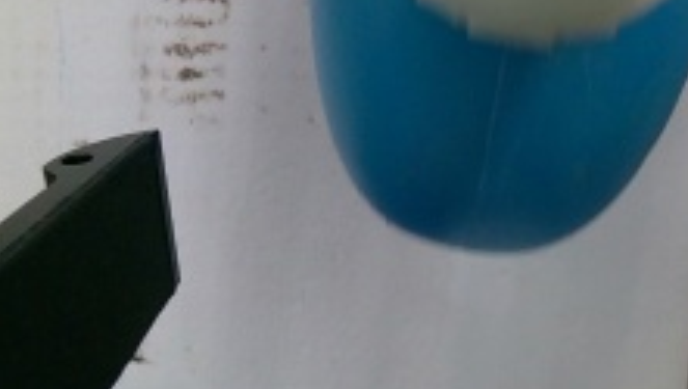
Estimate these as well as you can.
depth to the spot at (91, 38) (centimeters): 32.2
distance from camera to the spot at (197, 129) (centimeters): 32.1
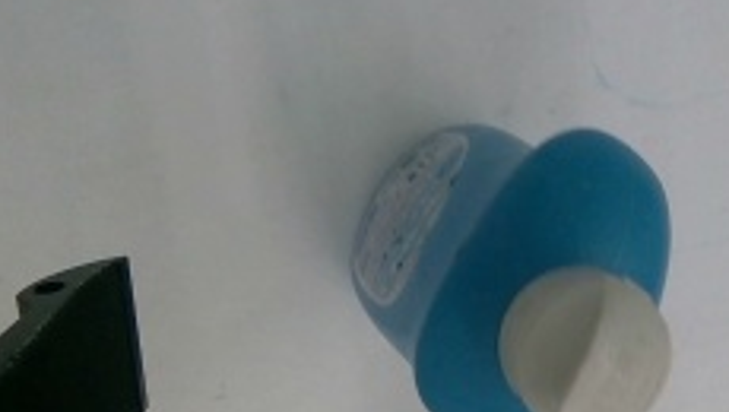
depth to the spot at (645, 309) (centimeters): 13.2
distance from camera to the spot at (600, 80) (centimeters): 32.4
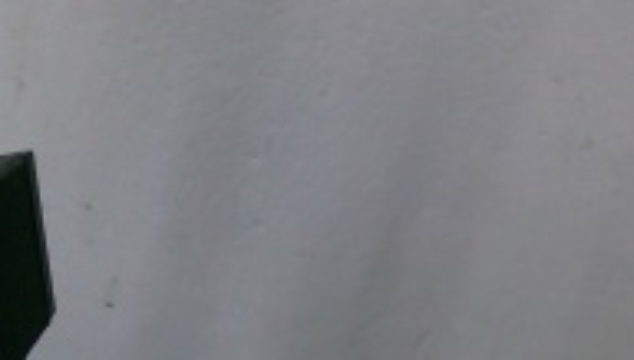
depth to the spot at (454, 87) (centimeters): 21.0
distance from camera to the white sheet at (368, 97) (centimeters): 21.3
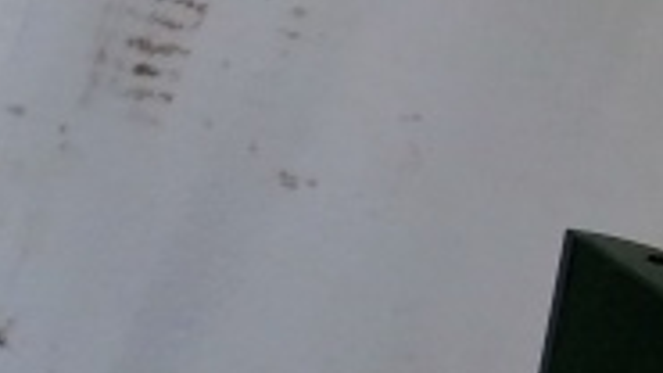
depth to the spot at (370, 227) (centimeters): 34.5
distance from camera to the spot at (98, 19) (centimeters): 34.6
